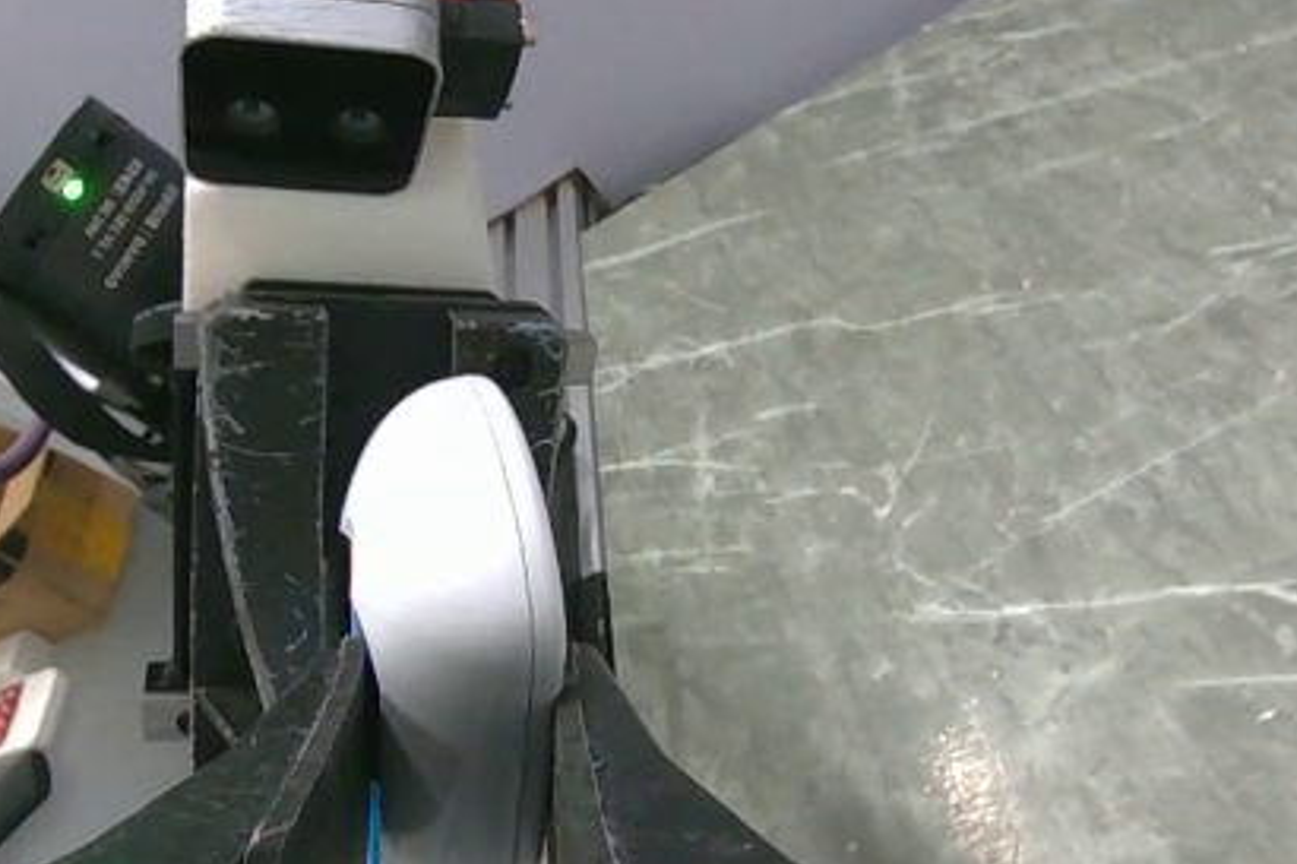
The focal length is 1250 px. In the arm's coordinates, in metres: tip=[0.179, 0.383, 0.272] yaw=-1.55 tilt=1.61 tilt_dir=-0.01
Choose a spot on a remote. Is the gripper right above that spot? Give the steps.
Remote: pixel (460, 843)
Going straight down, the gripper lands at: (466, 669)
Gap right in the image ≈ -0.004 m
Gap up in the image ≈ -0.019 m
Image right, in the arm's axes = (cos(yaw), sin(yaw)) = (cos(-1.55), sin(-1.55)) = (0.021, -1.000)
Image up, in the arm's axes = (-sin(yaw), cos(yaw)) = (1.000, 0.021)
Move = gap right × image right + gap up × image up = -0.004 × (0.021, -1.000) + (-0.019) × (1.000, 0.021) = (-0.019, 0.004) m
New position = tip + move = (0.179, 0.383) + (-0.019, 0.004) = (0.160, 0.387) m
Distance to move = √((-0.019)² + 0.004²) = 0.019 m
Lined up (within 0.02 m)? 0.019 < 0.02, so yes
